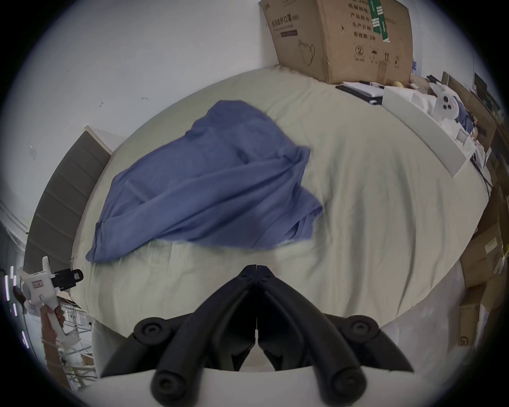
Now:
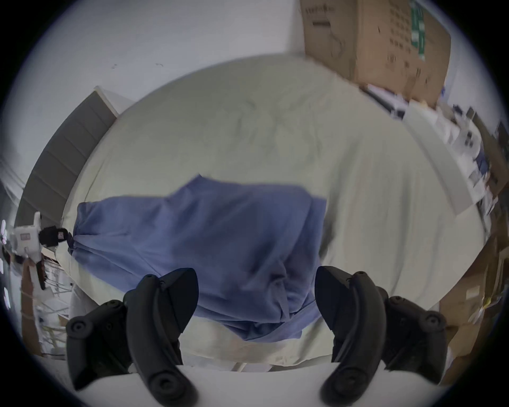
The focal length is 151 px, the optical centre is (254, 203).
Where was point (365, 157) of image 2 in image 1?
[354, 147]
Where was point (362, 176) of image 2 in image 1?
[355, 164]
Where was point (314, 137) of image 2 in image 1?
[305, 140]
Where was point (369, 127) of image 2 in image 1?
[352, 119]
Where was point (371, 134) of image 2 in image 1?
[355, 125]
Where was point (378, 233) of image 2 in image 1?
[383, 211]
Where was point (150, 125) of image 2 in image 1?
[146, 156]
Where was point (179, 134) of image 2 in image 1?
[178, 160]
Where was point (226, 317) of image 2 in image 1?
hidden
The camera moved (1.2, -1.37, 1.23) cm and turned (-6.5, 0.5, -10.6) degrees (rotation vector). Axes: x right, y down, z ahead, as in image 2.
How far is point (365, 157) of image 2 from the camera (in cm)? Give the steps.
Same point in image 1: (354, 147)
Lens distortion: too large to triangulate
Depth by eye ~ 19.7 cm
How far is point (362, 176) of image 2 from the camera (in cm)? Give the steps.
Same point in image 1: (355, 164)
Lens distortion: too large to triangulate
Depth by eye ~ 18.4 cm
